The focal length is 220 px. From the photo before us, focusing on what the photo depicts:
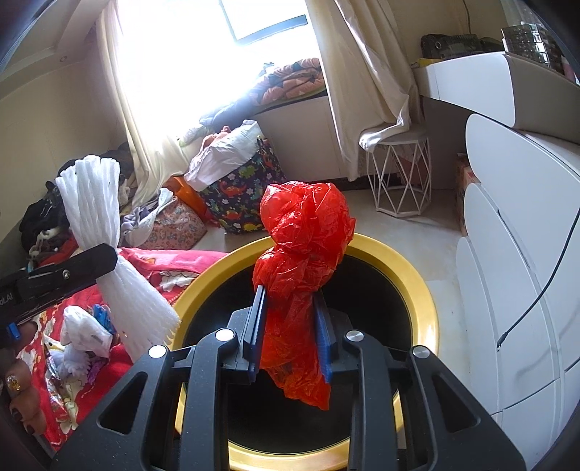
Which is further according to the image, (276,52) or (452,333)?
(276,52)

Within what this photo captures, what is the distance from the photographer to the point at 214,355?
0.066 meters

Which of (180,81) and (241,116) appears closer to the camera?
(241,116)

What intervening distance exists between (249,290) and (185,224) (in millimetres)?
1315

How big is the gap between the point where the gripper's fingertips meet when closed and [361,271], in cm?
12.8

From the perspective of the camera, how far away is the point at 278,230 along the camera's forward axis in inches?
4.49

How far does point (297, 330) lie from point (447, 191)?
1324 millimetres

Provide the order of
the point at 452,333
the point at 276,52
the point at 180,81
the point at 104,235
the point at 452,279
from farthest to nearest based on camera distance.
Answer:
the point at 180,81
the point at 276,52
the point at 452,279
the point at 452,333
the point at 104,235

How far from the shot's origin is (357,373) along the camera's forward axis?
6.3 centimetres

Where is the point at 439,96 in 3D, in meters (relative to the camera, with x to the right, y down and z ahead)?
(0.515, -0.484, 0.509)

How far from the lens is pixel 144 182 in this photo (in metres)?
1.472

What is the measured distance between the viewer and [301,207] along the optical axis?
0.110 meters

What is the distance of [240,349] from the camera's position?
75 millimetres

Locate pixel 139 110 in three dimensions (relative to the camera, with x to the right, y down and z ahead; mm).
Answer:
(-1176, -1004, 1236)

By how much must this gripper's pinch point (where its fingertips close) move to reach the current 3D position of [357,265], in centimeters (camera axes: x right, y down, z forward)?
(7.4, -0.6, 10.5)

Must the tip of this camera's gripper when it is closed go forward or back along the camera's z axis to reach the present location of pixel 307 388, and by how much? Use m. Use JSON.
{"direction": "back", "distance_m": 0.030}

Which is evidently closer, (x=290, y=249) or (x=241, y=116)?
(x=290, y=249)

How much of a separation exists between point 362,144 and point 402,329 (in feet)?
3.119

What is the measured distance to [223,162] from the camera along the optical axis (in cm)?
101.9

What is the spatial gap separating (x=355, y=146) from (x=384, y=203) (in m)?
0.344

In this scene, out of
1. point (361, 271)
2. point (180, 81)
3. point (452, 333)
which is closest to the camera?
point (361, 271)

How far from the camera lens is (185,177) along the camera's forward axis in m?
1.065

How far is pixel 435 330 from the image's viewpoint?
4.91 inches

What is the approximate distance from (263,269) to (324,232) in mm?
37

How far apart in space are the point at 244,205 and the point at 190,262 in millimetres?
845

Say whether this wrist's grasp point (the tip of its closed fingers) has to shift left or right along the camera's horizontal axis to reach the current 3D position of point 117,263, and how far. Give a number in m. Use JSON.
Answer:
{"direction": "left", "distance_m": 0.107}

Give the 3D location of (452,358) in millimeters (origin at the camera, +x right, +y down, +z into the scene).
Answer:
(464, 343, 434)
